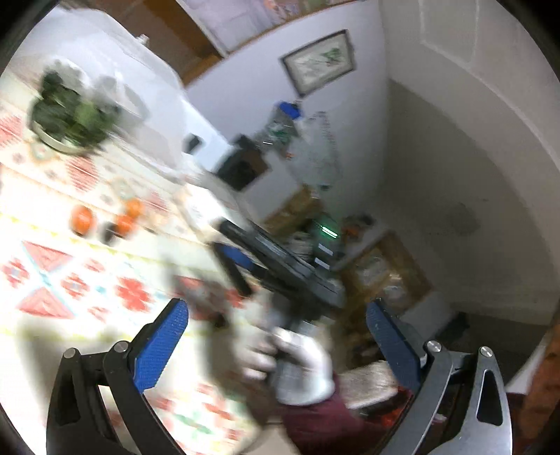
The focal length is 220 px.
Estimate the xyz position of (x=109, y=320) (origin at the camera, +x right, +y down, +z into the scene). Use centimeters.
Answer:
(-18.2, 9.0, 16.6)

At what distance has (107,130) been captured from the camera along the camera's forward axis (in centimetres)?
28.0

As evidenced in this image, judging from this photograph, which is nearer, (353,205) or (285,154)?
(285,154)

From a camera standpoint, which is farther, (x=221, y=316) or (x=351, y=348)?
(x=351, y=348)

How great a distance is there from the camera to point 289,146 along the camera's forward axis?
6.960ft

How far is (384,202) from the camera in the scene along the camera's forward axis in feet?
15.862

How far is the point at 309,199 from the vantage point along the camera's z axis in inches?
109.95

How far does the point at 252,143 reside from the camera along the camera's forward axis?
5.517 feet

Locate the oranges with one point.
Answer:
(82, 219)

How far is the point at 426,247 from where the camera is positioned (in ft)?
13.544

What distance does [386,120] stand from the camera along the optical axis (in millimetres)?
2496

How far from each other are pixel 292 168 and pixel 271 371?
2.454 metres

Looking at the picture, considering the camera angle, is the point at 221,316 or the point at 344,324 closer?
the point at 221,316

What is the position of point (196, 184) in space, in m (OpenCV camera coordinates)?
(-0.270, -0.176, 0.662)

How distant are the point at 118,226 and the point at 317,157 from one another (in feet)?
8.406

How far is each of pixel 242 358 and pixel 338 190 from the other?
355.6cm

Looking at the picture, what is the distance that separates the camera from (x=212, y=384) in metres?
0.230

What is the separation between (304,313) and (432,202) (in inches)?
152.58
